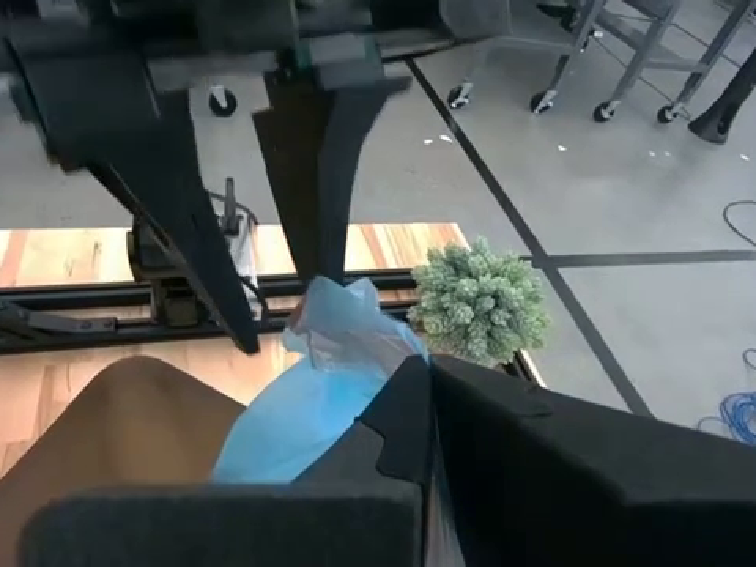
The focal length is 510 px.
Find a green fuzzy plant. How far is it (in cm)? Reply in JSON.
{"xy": [478, 300], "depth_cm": 51.9}
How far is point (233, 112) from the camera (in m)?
2.306
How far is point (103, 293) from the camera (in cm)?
55.4
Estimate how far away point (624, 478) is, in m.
0.046
